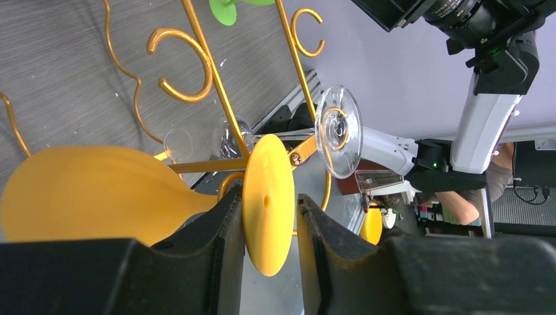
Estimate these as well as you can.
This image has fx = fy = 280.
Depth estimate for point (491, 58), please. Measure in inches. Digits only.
13.6
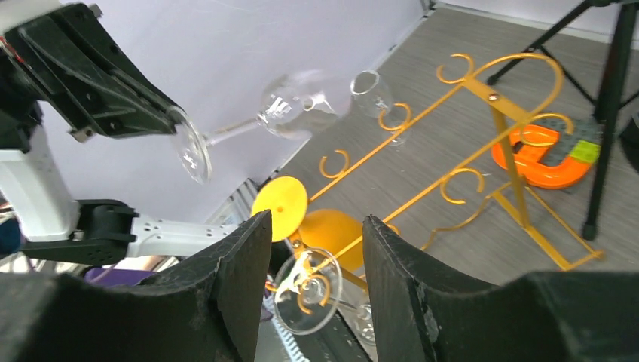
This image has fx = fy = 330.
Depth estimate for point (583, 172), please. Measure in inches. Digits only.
19.4
